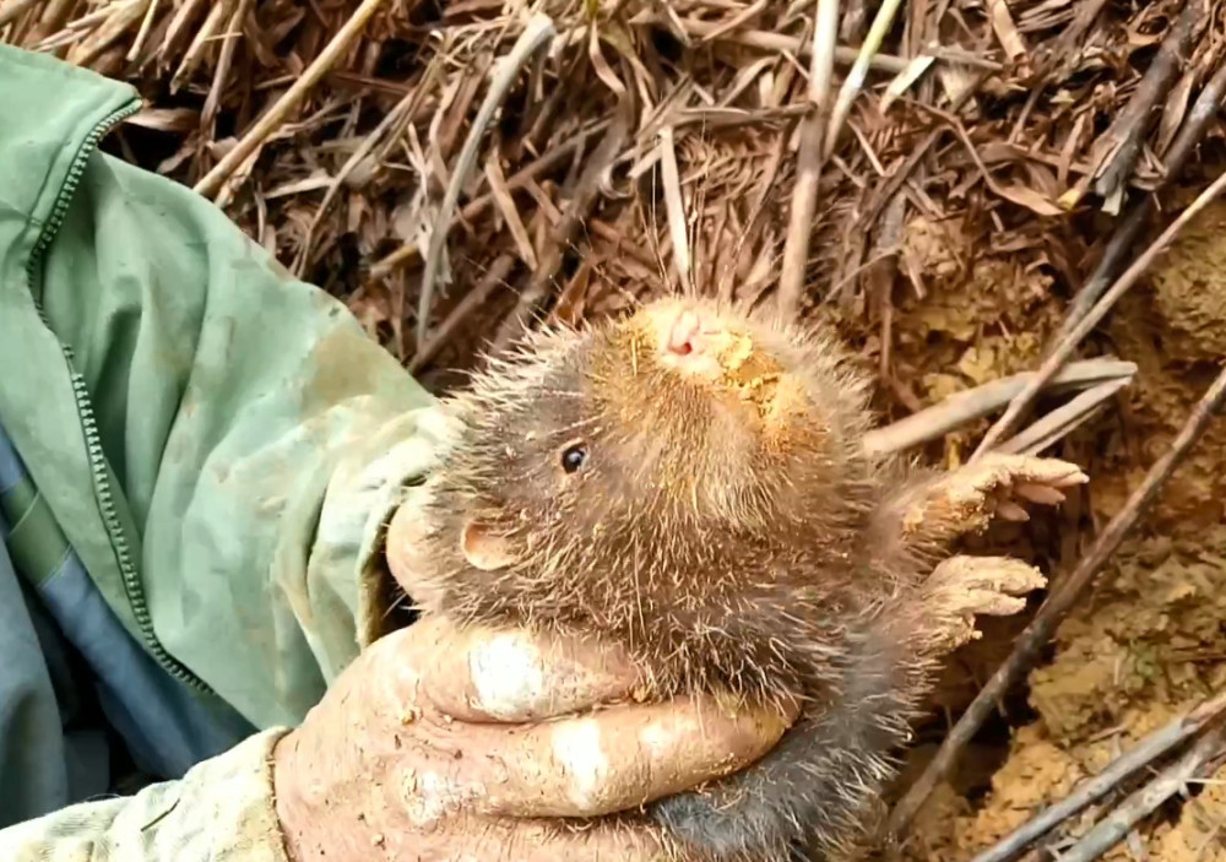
Checking the jacket zipper against pixel column 910, row 601, the farther from the camera turns out to be the jacket zipper.
The distance from the camera to the dry bamboo stalk at pixel column 468, row 156 comes out to sixty-four centimetres.
Comparing pixel column 376, row 247 with pixel column 815, row 704, the object at greater depth is pixel column 376, row 247.
The depth of pixel column 370, row 50 is sixty-nine centimetres.
The real-world distance between the dry bamboo stalk at pixel column 468, row 156 and the jacket zipper at pixel column 90, row 418 is approximately fourteen centimetres.
